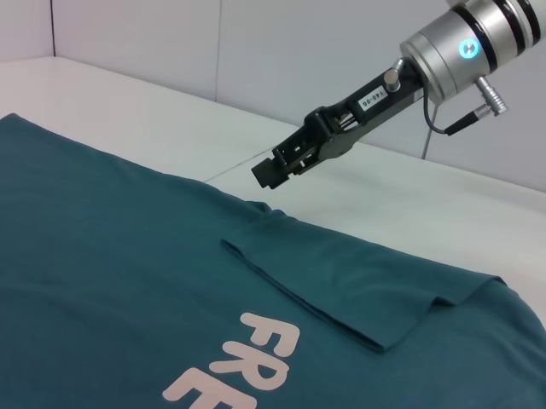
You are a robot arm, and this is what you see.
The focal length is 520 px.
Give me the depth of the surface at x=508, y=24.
39.1 centimeters.

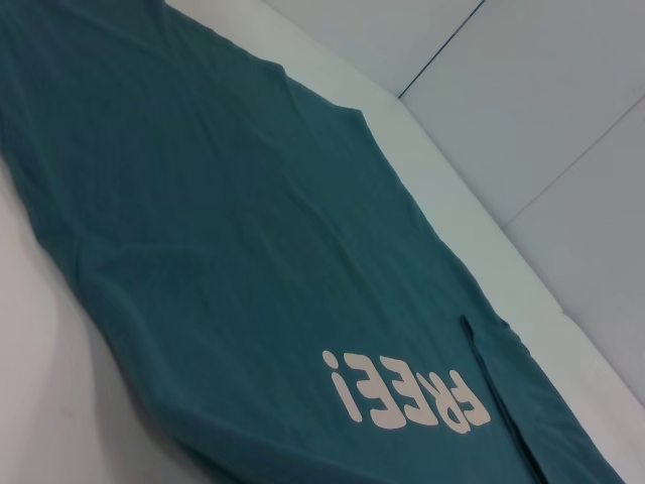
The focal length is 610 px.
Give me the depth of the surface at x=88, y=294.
28.3 centimeters.

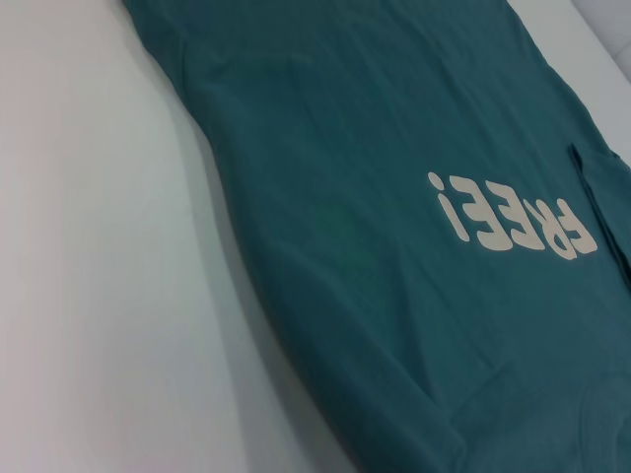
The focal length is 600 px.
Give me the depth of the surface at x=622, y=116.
76.1 centimeters.

